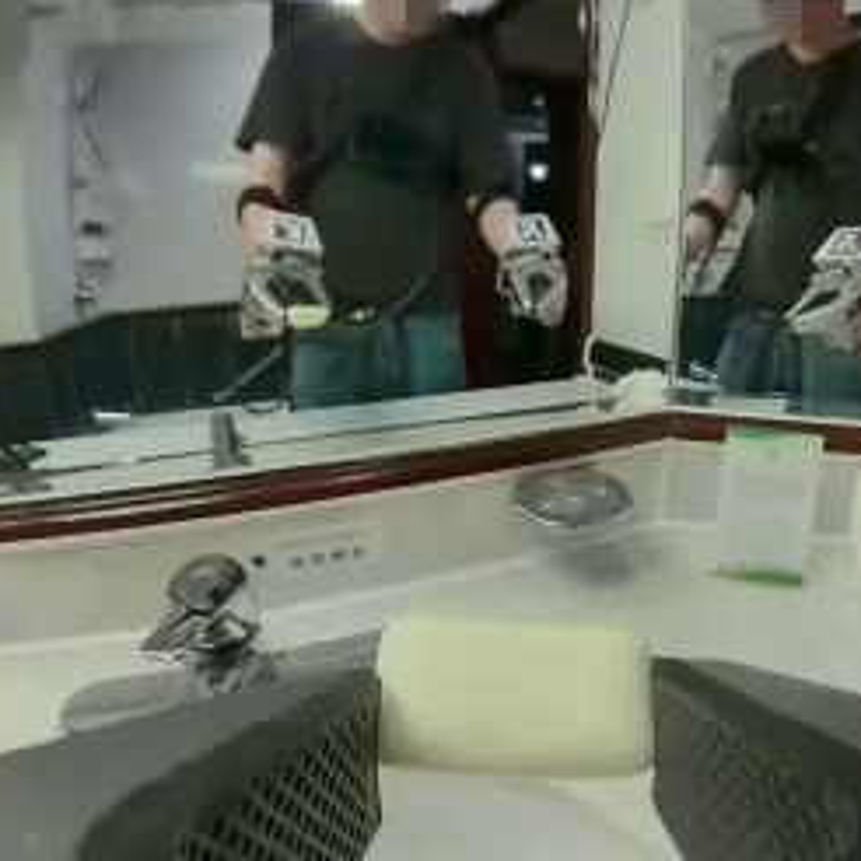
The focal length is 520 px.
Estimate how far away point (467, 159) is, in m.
0.959
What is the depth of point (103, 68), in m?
1.589
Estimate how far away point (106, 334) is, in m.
1.930
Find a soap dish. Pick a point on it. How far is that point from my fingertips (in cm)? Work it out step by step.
Where the fingertips would meet: pixel (544, 646), depth ≈ 11.0 cm
Soap dish: pixel (575, 502), depth ≈ 45.6 cm
Forward = object depth - fingertip depth = 45.6 - 11.0 = 34.6 cm
Right of the fingertips ≈ 5.1 cm
Down from the fingertips ≈ 3.3 cm
Total distance = sqrt(forward^2 + right^2 + down^2) = sqrt(34.6^2 + 5.1^2 + 3.3^2) = 35.1 cm
